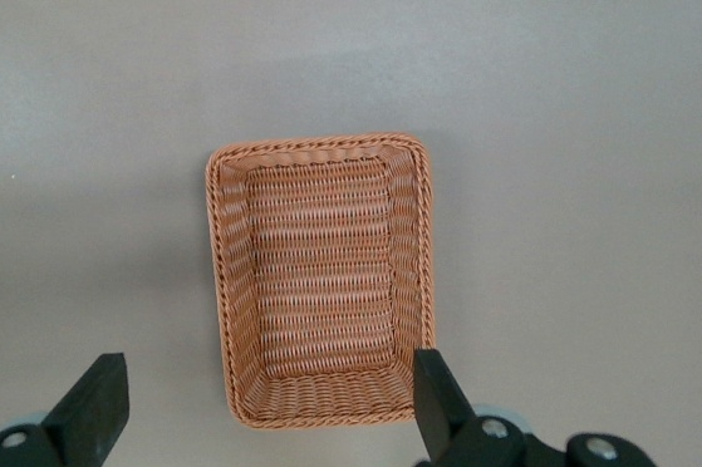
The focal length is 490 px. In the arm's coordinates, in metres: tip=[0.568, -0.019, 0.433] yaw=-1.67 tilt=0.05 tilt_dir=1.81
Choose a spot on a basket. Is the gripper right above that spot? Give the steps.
Basket: at (320, 221)
Spot straight below the gripper: (306, 185)
Error right in the picture ≈ 0.016 m
Error up in the picture ≈ -0.045 m
Picture right, in the arm's axes = (cos(yaw), sin(yaw)) = (cos(-1.67), sin(-1.67)) = (-0.099, -0.995)
Picture up, in the arm's axes = (-sin(yaw), cos(yaw)) = (0.995, -0.099)
Move = error right * picture right + error up * picture up = 0.016 * (-0.099, -0.995) + (-0.045) * (0.995, -0.099) = (-0.046, -0.011) m
Target = tip + move = (0.568, -0.019) + (-0.046, -0.011) = (0.522, -0.030) m
Distance to move = sqrt((-0.046)^2 + (-0.011)^2) = 0.047 m
Lined up (within 0.02 m)? 0.047 >= 0.02, so no
